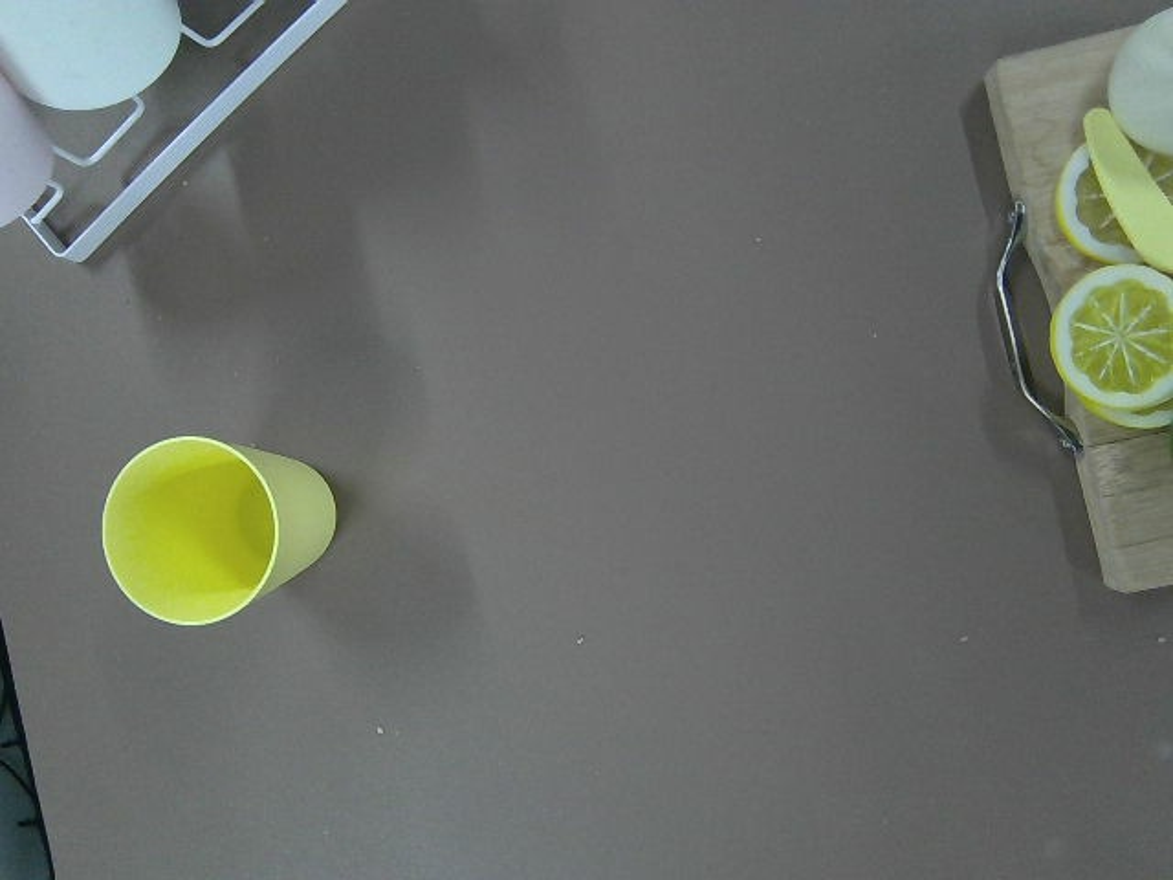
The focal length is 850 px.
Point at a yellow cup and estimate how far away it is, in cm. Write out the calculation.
Position in the image: (191, 534)
Edges: (102, 512), (317, 559)
Size in pixels = √((317 - 102)² + (559 - 512)²) = 220 px
Real size ≈ 8.7 cm
Distance from the camera = focal length × real size / size in pixels = 850 × 8.7 / 220 = 33.6 cm
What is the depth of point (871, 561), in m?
0.38
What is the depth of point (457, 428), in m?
0.40
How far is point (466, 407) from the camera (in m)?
0.40
